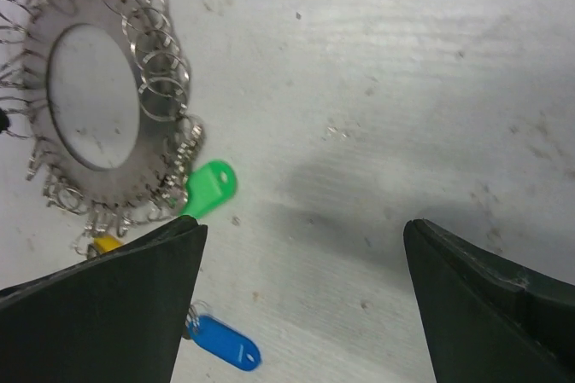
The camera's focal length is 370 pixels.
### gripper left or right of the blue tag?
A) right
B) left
A

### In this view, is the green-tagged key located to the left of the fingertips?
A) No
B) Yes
B

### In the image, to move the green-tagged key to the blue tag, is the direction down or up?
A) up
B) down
B

